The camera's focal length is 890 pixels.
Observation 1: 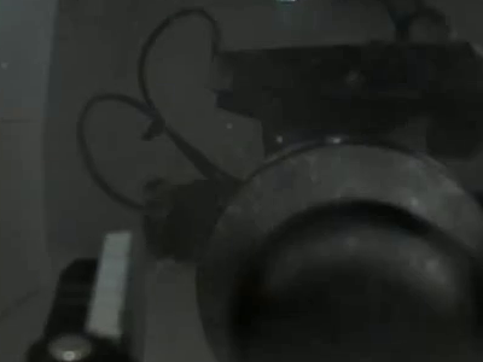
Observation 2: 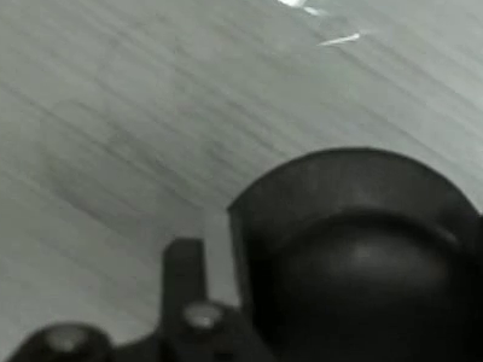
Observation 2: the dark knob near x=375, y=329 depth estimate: 15 cm
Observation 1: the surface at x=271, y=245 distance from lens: 16 cm
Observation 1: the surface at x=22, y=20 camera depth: 19 cm
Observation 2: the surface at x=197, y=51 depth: 22 cm
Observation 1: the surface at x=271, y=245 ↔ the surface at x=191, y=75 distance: 5 cm
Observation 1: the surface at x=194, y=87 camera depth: 19 cm
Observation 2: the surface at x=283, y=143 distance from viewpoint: 23 cm
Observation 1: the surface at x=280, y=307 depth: 16 cm
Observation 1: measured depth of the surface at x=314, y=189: 16 cm
